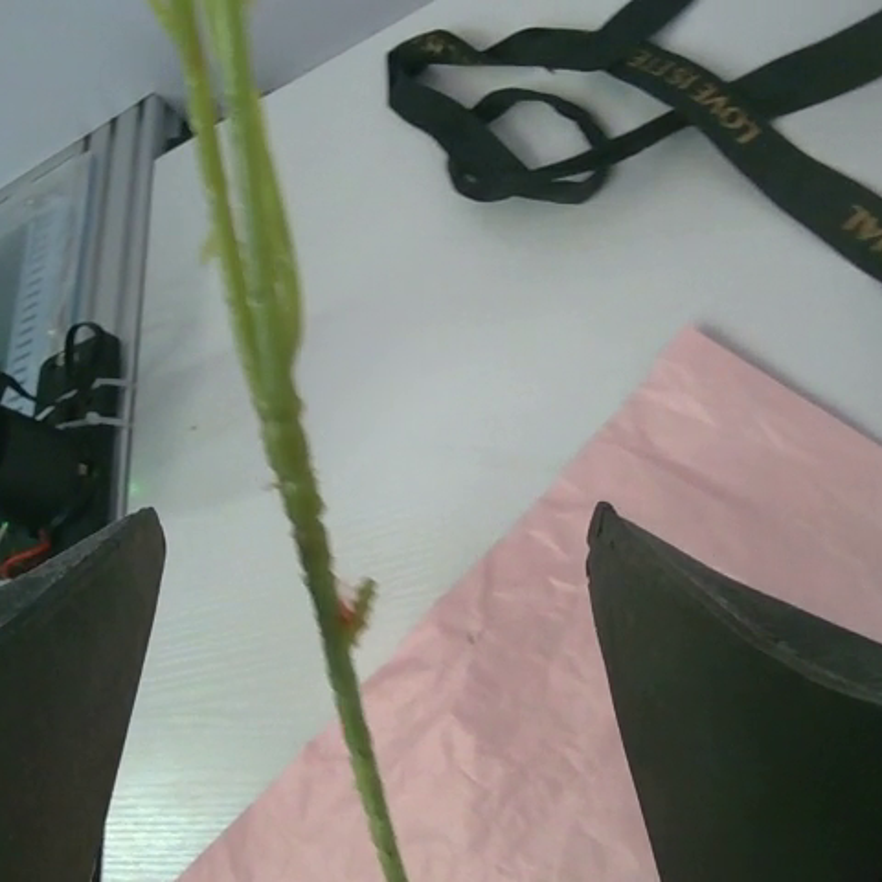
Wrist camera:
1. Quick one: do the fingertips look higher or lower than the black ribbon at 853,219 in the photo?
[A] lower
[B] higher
A
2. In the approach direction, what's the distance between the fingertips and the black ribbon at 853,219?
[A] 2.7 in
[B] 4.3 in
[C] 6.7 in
C
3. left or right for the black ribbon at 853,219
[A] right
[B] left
A
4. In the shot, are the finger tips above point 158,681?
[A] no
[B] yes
B
